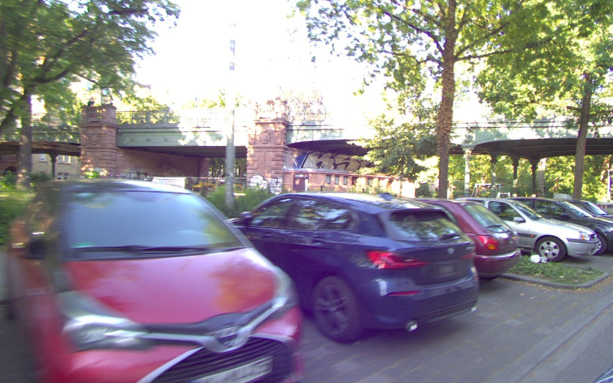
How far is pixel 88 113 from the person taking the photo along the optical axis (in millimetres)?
31759

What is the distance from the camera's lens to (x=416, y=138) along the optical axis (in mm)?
18534

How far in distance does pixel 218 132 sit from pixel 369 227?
28.4 metres

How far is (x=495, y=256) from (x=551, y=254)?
457 centimetres

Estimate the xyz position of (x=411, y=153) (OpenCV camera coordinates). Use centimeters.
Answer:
(513, -179, 1938)

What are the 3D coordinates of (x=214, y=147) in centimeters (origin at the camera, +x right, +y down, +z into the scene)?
(-827, -376, 3425)

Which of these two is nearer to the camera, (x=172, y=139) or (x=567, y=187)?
(x=172, y=139)

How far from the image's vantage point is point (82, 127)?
3152 cm

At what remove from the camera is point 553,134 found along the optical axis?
25902mm

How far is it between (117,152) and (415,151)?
24879mm

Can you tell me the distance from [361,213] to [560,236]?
24.4ft

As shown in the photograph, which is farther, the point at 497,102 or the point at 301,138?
the point at 301,138

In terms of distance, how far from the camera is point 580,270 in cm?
757

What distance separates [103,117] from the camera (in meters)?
31.2

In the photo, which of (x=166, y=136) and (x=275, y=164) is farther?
(x=166, y=136)

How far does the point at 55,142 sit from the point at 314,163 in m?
24.3

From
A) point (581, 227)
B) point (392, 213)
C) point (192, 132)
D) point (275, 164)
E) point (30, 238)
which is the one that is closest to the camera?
point (30, 238)

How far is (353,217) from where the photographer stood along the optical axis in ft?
13.1

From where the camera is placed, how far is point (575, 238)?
8.93 metres

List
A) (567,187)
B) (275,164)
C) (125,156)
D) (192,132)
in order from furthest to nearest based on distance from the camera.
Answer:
(567,187), (125,156), (192,132), (275,164)

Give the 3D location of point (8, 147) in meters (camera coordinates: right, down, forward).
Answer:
(-30.19, -4.27, 37.95)

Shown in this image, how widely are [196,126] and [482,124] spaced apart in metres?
21.2

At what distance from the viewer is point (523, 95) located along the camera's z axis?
1523 centimetres
